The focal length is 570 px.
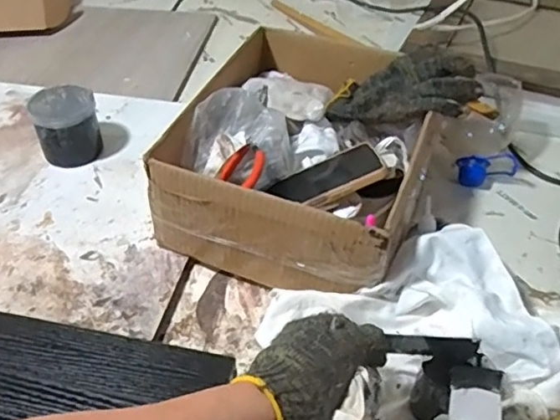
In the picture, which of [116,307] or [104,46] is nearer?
[116,307]

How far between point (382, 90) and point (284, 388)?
16.68 inches

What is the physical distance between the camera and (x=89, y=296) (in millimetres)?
581

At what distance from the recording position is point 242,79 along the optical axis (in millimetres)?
719

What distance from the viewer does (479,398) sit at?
1.288 feet

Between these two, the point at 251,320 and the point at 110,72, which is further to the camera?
the point at 110,72

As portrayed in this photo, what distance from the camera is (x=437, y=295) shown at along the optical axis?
20.82 inches

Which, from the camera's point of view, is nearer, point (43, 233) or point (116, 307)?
point (116, 307)

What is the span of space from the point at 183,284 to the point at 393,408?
9.66 inches

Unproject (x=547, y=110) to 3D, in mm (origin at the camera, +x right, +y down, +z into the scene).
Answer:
(366, -138, 806)

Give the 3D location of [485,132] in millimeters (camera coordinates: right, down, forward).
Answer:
(260, -98, 738)

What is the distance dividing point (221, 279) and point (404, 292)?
0.640ft

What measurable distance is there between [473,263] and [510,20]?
0.562m

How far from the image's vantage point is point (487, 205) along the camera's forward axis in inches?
27.84

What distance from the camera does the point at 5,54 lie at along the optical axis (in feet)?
3.257

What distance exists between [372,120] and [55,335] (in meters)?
0.412

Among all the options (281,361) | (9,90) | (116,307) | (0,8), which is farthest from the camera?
(0,8)

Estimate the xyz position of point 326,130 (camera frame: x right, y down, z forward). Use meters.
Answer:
(0.053, -0.092, 0.660)

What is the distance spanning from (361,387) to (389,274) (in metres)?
0.179

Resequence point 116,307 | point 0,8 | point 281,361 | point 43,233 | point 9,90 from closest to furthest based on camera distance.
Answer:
point 281,361, point 116,307, point 43,233, point 9,90, point 0,8

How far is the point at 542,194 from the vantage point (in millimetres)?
725

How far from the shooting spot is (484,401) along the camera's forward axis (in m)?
0.390

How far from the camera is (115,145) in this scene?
0.767 metres
